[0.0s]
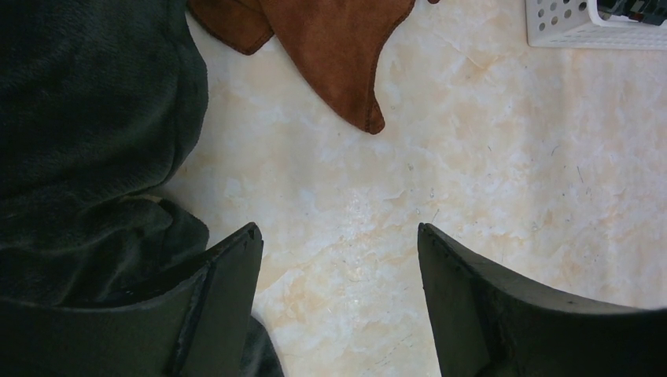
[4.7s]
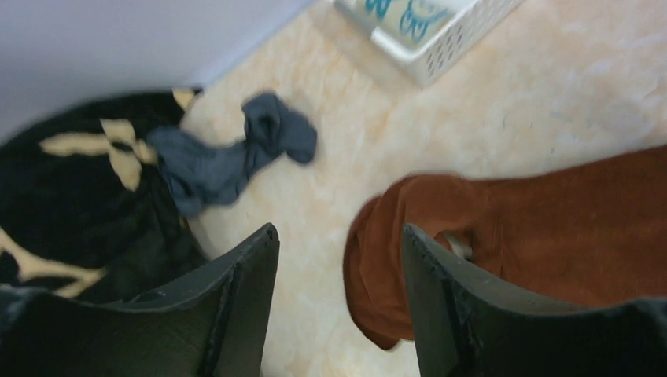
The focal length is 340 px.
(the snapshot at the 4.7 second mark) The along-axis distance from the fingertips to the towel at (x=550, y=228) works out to 108 mm.
